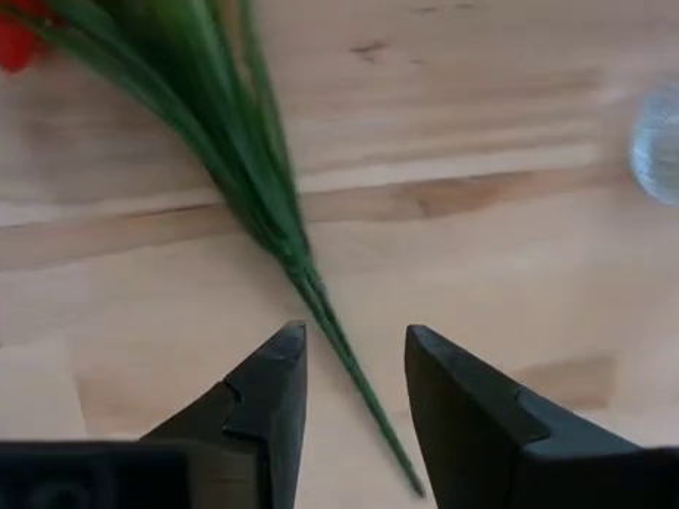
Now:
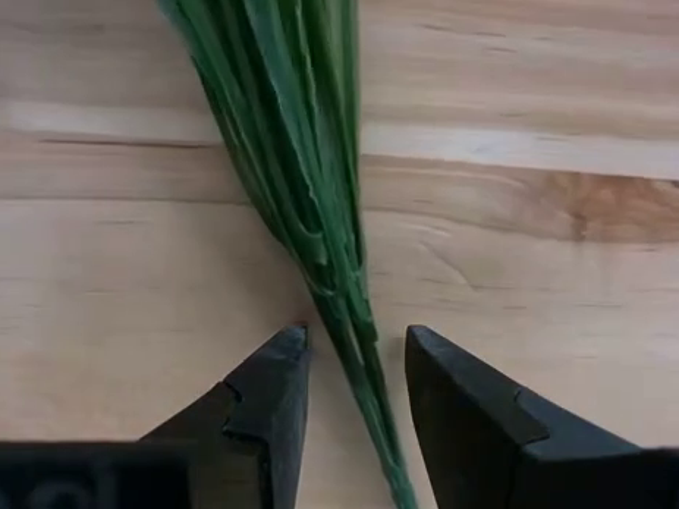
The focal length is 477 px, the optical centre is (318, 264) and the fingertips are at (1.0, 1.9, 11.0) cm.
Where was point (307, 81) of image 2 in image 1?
[266, 164]
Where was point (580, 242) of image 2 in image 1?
[429, 218]
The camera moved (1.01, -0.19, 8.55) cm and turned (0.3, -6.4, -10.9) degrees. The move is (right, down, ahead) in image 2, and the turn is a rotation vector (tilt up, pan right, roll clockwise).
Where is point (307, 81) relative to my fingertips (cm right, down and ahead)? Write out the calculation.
Same point in image 1: (266, 164)
Lens distortion: small
Corrected for the turn = (266, 164) rotated by (-0.3, 6.4, 10.9) degrees = (339, 164)
Shift in y = 164 - 81 = 83 px
Pixels from centre = 164 - 264 = -100 px
Depth = (focal length * move down - pixels from centre * move ahead) / shift = (477 * (-0.19) - (-100) * 8.55) / 83 = (-90.63 - (-855)) / 83 = 764.37 / 83 = 9.2 cm
Right of the camera = (x - centre x) * depth / focal length = (307 - 318) * 9.2 / 477 = -0.2 cm
Down from the camera = (y - centre y) * depth / focal length = (81 - 264) * 9.2 / 477 = -3.5 cm
Offset = (right, down, depth) - fingertips = (-0.2, -3.5, 9.2) - (1.0, 1.9, 11.0) = (-1.2, -5.4, -1.8) cm
Would closing now pinch that exact spot? no
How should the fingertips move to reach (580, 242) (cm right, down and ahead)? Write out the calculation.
Same point in image 1: (429, 218)
Lens distortion: small
Corrected for the turn = (429, 218) rotated by (-0.3, 6.4, 10.9) degrees = (493, 247)
Shift in x = 493 - 580 = -87 px
Pixels from centre = 493 - 318 = 175 px
Depth = (focal length * move right - pixels from centre * move ahead) / shift = (477 * 1.01 - 175 * 8.55) / (-87) = (481.77 - 1496.25) / (-87) = -1014.48 / (-87) = 11.7 cm
Right of the camera = (x - centre x) * depth / focal length = (580 - 318) * 11.7 / 477 = 6.4 cm
Down from the camera = (y - centre y) * depth / focal length = (242 - 264) * 11.7 / 477 = -0.5 cm
Offset = (right, down, depth) - fingertips = (6.4, -0.5, 11.7) - (1.0, 1.9, 11.0) = (5.4, -2.4, 0.7) cm
Would closing now pinch that exact spot? no
